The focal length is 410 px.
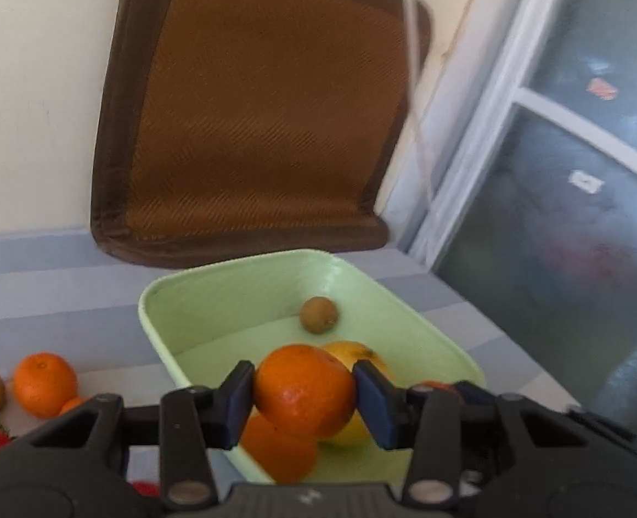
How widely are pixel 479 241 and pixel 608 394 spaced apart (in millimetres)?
287

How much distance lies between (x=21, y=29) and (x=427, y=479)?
0.374m

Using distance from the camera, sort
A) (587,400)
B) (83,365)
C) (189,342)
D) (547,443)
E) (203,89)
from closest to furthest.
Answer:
(547,443) → (83,365) → (189,342) → (203,89) → (587,400)

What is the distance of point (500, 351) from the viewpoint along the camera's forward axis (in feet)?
1.279

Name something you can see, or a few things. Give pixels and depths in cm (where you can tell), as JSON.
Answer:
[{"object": "small brown fruit", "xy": [319, 315], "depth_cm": 30.3}, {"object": "window", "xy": [629, 173]}, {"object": "brown cushion", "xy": [256, 107], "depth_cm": 38.4}, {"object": "yellow fruit", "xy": [355, 354]}, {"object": "light green basin", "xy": [212, 315], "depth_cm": 26.9}]

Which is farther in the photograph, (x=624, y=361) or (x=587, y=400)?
(x=587, y=400)

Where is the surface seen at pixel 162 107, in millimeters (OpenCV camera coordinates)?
(-137, -135, 328)

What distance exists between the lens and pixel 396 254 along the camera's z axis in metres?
0.518

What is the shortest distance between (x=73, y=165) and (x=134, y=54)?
11.7 cm

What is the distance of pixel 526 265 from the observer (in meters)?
0.504

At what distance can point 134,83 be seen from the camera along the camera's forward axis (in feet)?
0.979

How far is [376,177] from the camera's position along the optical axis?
1.878 feet

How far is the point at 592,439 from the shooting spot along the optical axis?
6.5cm

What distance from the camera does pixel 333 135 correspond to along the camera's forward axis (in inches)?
18.54

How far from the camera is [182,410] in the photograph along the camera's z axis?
8.8 cm

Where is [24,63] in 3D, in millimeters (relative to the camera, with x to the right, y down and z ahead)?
(-237, -163, 241)

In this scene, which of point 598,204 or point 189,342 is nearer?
point 189,342

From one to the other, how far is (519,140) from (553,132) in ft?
0.172
